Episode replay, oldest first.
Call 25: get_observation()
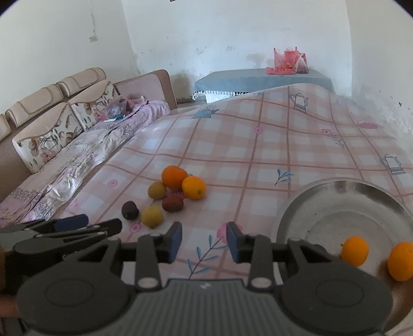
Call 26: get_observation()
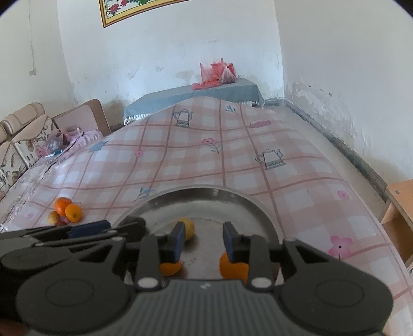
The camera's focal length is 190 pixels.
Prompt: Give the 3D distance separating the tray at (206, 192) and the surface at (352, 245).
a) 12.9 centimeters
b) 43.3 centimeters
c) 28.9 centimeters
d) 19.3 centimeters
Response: d

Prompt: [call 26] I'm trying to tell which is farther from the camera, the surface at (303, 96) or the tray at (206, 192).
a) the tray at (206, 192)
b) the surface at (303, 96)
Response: b

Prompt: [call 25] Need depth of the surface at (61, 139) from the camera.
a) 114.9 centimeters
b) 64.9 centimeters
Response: a

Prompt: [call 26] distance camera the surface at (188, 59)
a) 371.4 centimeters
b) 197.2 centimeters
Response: b

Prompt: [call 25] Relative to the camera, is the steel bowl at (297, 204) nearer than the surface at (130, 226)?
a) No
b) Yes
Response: b

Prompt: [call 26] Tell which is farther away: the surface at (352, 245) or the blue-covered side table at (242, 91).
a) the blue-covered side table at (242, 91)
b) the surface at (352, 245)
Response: a

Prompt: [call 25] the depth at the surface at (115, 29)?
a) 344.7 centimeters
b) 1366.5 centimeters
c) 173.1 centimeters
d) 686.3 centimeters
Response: c

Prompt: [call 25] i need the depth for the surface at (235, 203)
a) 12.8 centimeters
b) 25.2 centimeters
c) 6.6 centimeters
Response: b

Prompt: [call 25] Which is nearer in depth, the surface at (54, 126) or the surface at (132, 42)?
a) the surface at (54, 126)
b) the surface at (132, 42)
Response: a

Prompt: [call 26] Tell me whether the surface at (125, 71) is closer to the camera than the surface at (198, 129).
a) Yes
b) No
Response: b

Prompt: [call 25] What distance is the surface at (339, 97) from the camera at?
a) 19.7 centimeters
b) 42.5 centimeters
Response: b

